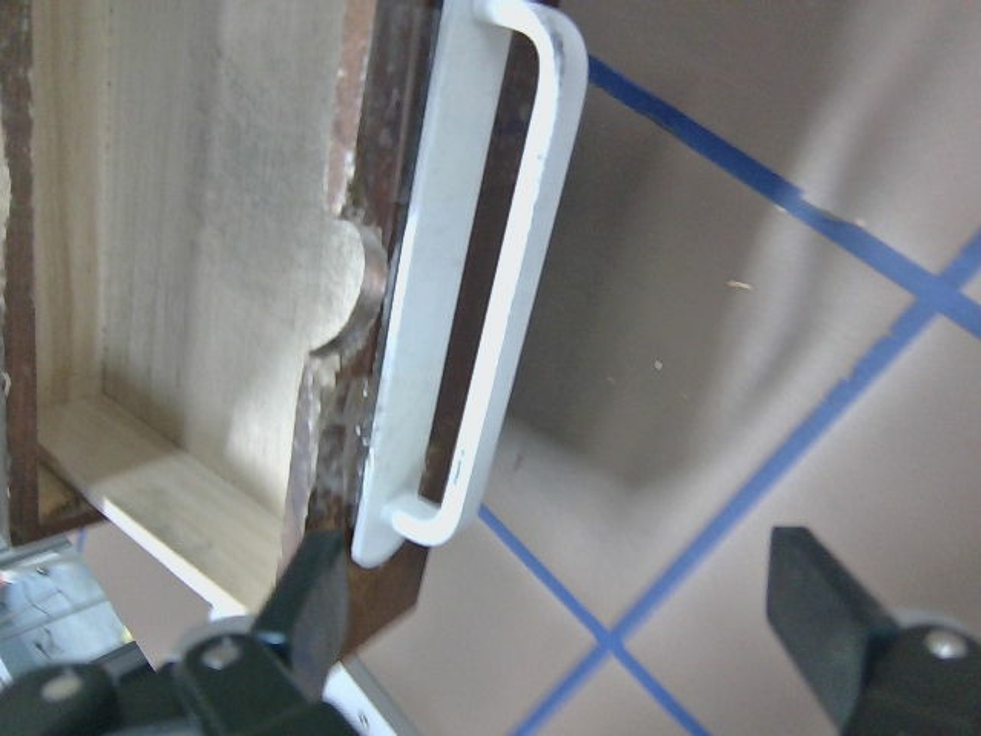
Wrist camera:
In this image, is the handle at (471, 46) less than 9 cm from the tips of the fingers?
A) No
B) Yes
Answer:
A)
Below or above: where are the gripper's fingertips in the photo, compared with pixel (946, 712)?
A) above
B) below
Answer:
A)
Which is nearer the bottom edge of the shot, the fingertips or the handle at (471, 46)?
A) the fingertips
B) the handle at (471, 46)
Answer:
A)
